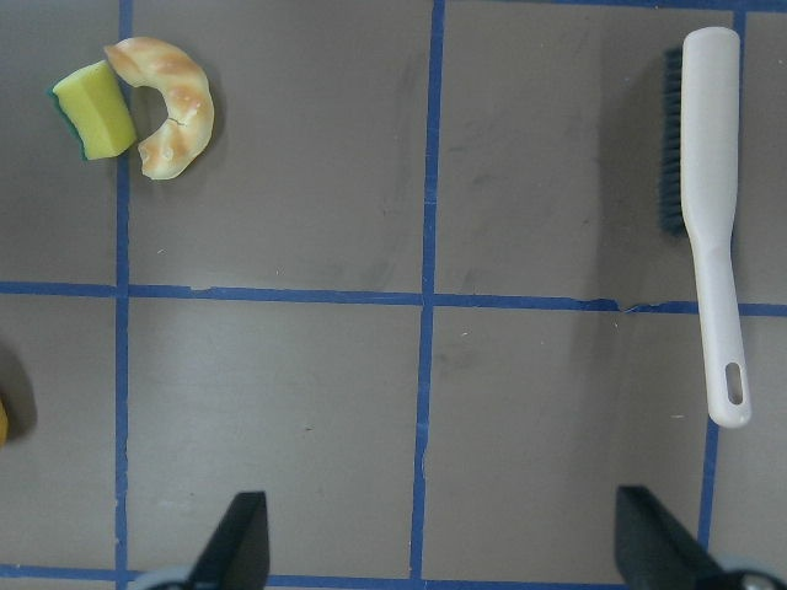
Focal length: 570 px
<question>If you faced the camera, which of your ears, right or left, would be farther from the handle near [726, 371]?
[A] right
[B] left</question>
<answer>A</answer>
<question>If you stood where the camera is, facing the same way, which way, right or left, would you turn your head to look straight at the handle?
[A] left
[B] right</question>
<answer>B</answer>
